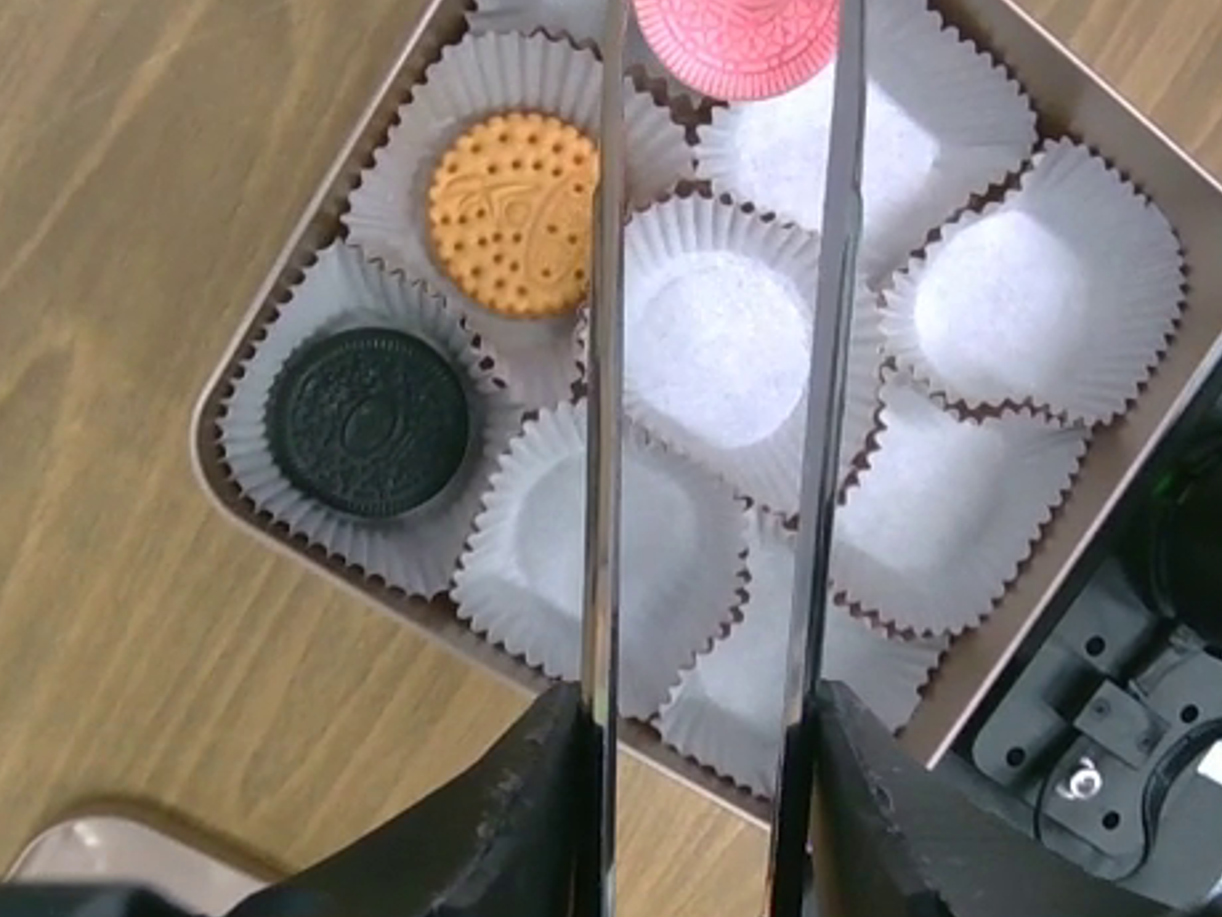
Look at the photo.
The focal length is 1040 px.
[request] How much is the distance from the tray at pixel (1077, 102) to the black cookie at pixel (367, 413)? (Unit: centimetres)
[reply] 18.5 cm
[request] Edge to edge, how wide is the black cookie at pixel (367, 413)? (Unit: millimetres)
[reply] 48 mm
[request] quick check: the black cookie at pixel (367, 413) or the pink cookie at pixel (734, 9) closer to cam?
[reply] the pink cookie
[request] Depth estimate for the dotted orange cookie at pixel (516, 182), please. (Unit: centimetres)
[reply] 25.1 cm
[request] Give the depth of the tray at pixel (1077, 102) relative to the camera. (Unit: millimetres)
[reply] 243 mm
